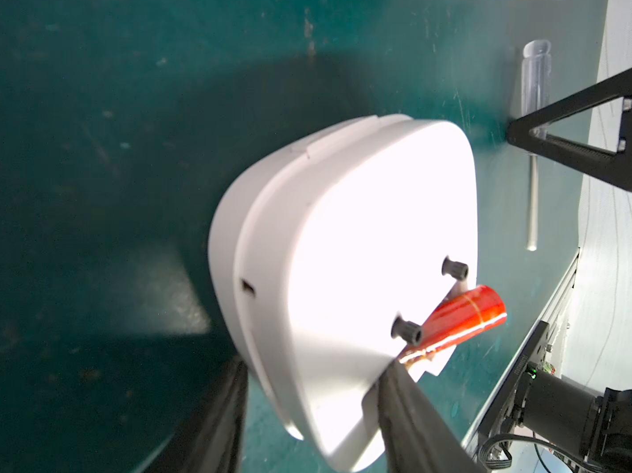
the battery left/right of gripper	Right
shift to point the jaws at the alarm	Right: 1.0 centimetres; up: 4.1 centimetres
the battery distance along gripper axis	1.9 centimetres
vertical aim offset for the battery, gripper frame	Up: 0.4 centimetres
